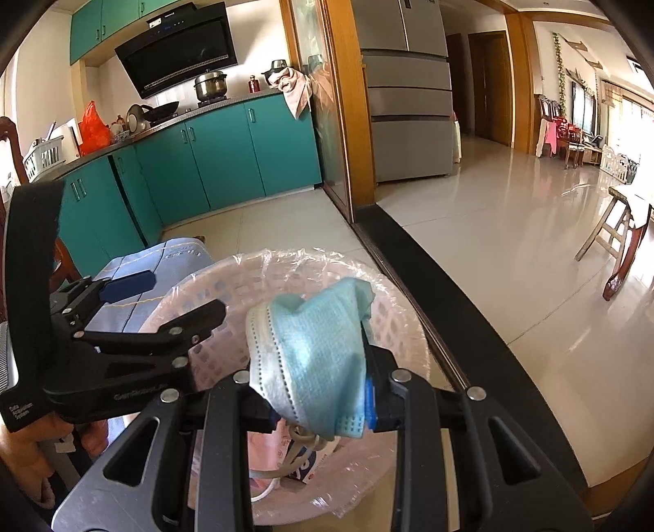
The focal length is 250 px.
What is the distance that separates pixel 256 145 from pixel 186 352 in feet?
5.58

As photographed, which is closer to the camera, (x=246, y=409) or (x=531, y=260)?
(x=246, y=409)

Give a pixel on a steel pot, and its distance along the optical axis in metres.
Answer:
(211, 84), 1.317 metres

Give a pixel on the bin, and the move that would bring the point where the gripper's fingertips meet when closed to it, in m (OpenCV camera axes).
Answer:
(286,265), offset (-0.045, -0.037, 0.167)

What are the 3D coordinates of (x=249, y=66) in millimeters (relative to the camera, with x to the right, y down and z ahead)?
(-610, -1644, 1525)

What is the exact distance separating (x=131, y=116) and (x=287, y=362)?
2397mm

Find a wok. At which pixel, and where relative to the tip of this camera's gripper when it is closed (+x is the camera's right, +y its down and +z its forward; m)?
[161,111], offset (-1.204, -1.179, 1.184)

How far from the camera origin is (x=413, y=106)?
140.6 cm

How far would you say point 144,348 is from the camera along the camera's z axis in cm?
8.9

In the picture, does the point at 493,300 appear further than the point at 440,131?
No

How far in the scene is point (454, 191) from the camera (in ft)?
5.20

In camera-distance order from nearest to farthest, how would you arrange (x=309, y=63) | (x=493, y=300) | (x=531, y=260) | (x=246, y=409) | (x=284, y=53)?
1. (x=246, y=409)
2. (x=493, y=300)
3. (x=531, y=260)
4. (x=309, y=63)
5. (x=284, y=53)

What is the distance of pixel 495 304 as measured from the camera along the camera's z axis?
79.6cm

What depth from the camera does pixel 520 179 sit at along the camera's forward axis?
175.1 centimetres

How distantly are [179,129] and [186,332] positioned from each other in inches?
69.45

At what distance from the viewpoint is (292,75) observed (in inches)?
50.97

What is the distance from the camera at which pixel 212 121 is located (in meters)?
1.34

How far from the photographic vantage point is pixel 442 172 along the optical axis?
175.9 centimetres

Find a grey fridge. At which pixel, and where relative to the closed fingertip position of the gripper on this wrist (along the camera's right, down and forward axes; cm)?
[409,93], offset (57.8, -120.1, 121.8)

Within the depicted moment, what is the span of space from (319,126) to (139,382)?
1677 millimetres

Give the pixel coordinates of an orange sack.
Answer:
(94,127)

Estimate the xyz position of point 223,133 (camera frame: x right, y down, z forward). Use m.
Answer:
(-0.664, -0.876, 1.412)

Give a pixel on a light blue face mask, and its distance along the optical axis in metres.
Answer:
[315,351], 0.084 metres
